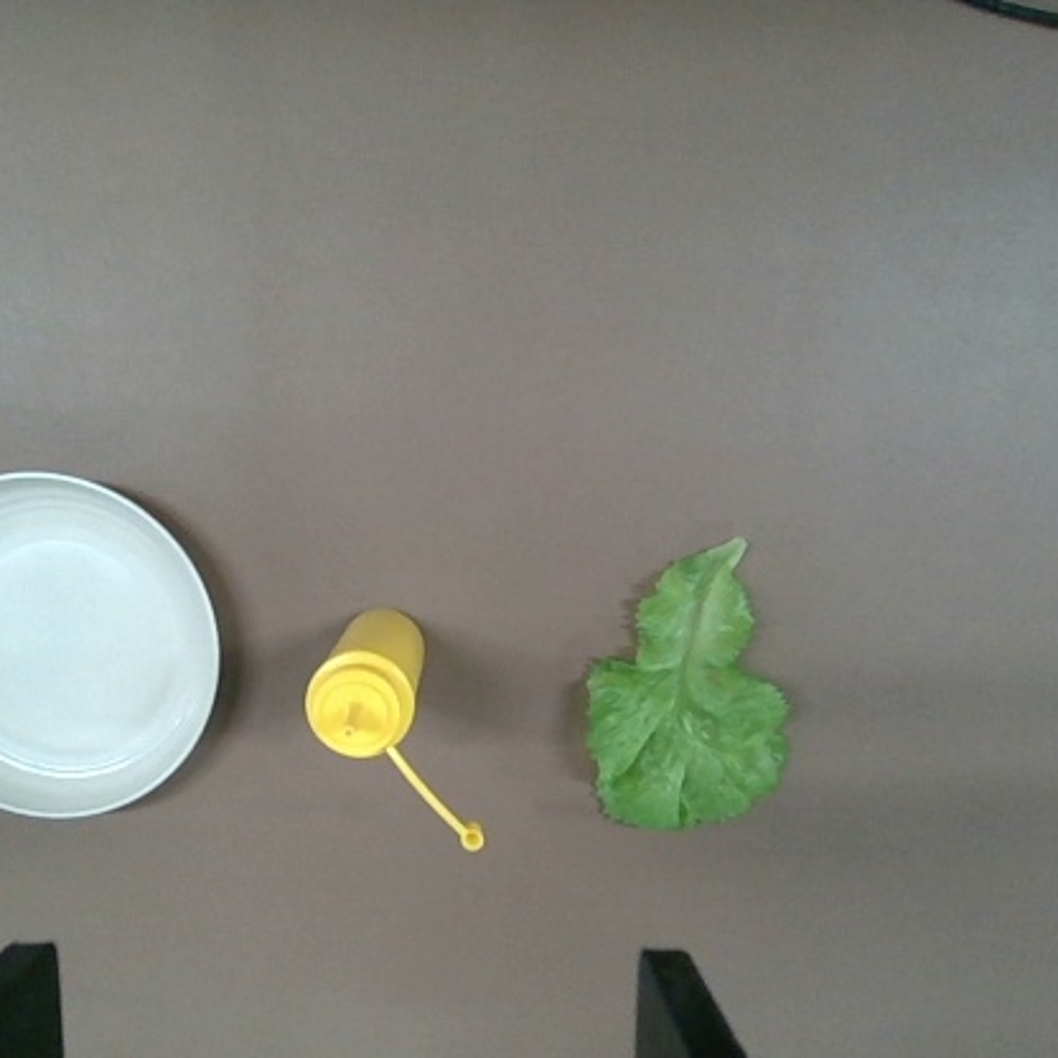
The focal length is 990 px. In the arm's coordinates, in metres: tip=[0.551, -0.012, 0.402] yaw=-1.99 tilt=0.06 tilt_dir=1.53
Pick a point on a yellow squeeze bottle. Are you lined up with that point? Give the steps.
Yellow squeeze bottle: pixel (362, 687)
Spot straight below the gripper: (434, 622)
Offset right in the picture ≈ -0.026 m
Offset up in the picture ≈ -0.006 m
Picture right, in the arm's axes = (cos(yaw), sin(yaw)) = (cos(-1.99), sin(-1.99)) = (-0.407, -0.913)
Picture up, in the arm's axes = (-sin(yaw), cos(yaw)) = (0.913, -0.407)
Move = offset right × picture right + offset up × picture up = -0.026 × (-0.407, -0.913) + (-0.006) × (0.913, -0.407) = (0.005, 0.026) m
Goal = tip + move = (0.551, -0.012) + (0.005, 0.026) = (0.556, 0.014) m
Distance to move = √(0.005² + 0.026²) = 0.026 m
Lined up (within 0.02 m)? 0.026 ≥ 0.02, so no
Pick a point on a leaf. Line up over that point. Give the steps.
Leaf: pixel (685, 731)
Spot straight below the gripper: (434, 622)
Offset right in the picture ≈ 0.140 m
Offset up in the picture ≈ -0.059 m
Picture right, in the arm's axes = (cos(yaw), sin(yaw)) = (cos(-1.99), sin(-1.99)) = (-0.407, -0.913)
Picture up, in the arm's axes = (-sin(yaw), cos(yaw)) = (0.913, -0.407)
Move = offset right × picture right + offset up × picture up = 0.140 × (-0.407, -0.913) + (-0.059) × (0.913, -0.407) = (-0.111, -0.104) m
Goal = tip + move = (0.551, -0.012) + (-0.111, -0.104) = (0.440, -0.116) m
Distance to move = √((-0.111)² + (-0.104)²) = 0.152 m
Lined up already (within 0.02 m)? 0.152 ≥ 0.02, so no
